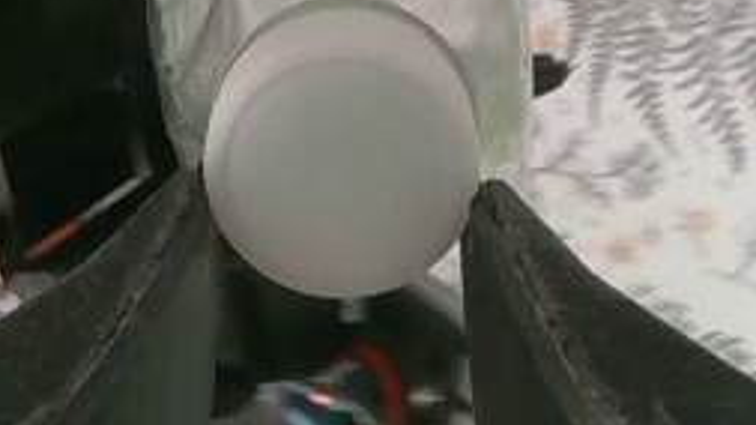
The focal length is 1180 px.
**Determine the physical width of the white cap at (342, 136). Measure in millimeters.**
33 mm

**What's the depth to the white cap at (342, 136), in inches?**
5.5 in

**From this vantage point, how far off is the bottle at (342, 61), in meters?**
0.137 m

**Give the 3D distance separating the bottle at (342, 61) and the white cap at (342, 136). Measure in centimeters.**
0.9 cm

